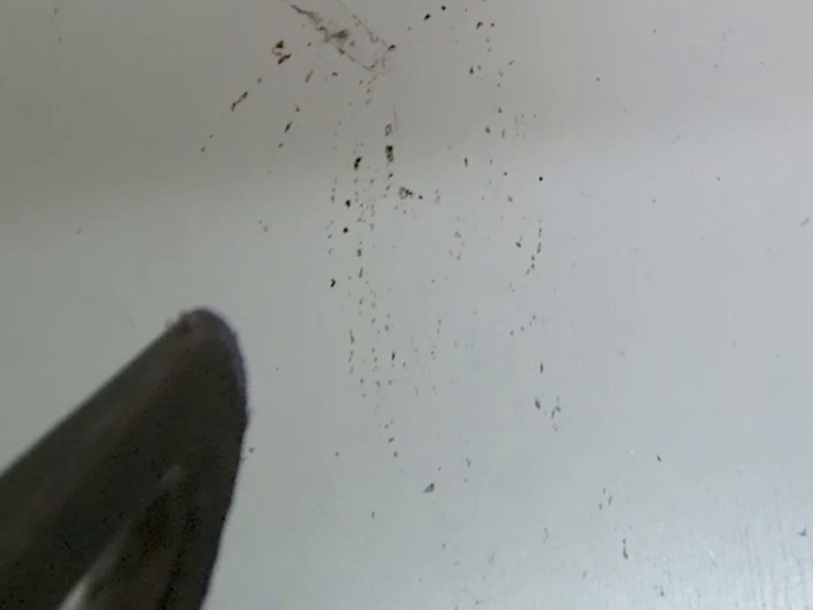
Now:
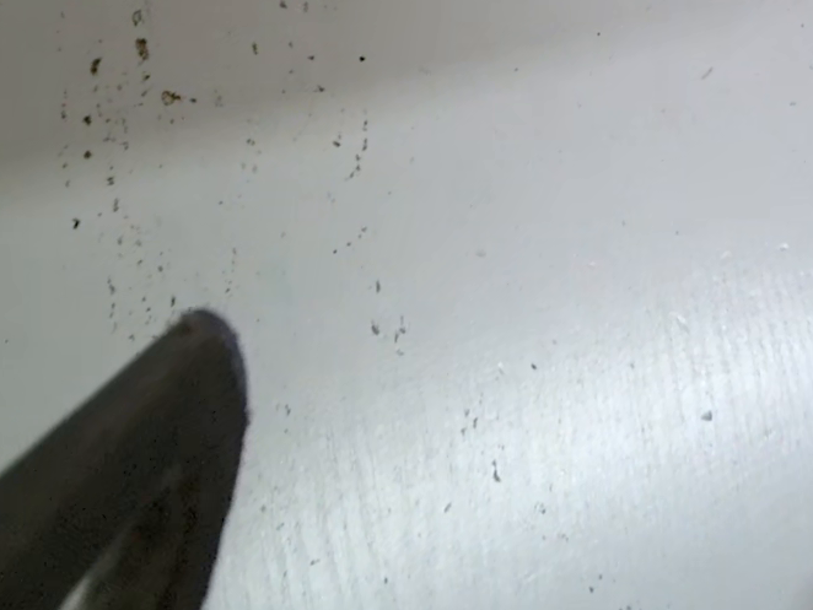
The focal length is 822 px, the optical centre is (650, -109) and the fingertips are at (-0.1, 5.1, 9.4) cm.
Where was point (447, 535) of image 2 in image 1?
[583, 597]
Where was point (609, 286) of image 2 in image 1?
[722, 397]
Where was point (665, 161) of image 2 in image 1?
[769, 293]
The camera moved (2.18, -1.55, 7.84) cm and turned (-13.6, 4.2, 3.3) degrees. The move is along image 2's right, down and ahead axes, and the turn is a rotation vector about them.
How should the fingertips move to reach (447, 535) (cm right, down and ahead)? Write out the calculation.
Same point in image 1: (583, 597)
Lens distortion: small
With the camera's turn undone = (583, 597) rotated by (13.6, -4.2, -3.3) degrees = (566, 318)
Disparity in y = 318 - 535 = -217 px
Pixels from centre = 318 - (-109) = 427 px
Depth = (focal length * move down - pixels from centre * move ahead) / disparity = (822 * (-1.55) - 427 * 7.84) / (-217) = (-1274.1 - 3347.68) / (-217) = -4621.78 / (-217) = 21.3 cm
Right of the camera ≈ -5.3 cm
Down from the camera ≈ 15.6 cm
Offset = (right, down, depth) - fingertips = (-5.3, 15.6, 21.3) - (-0.1, 5.1, 9.4) = (-5.2, 10.5, 11.9) cm
Between the fingers? no
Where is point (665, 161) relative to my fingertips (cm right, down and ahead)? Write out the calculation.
Same point in image 1: (769, 293)
Lens distortion: small, but non-square pixels can throw off triangulation
Depth ≈ 24.9 cm
Right of the camera ≈ 0.4 cm
Down from the camera ≈ 7.6 cm
Offset = (right, down, depth) - fingertips = (0.4, 7.6, 24.9) - (-0.1, 5.1, 9.4) = (0.5, 2.5, 15.5) cm
Between the fingers? no
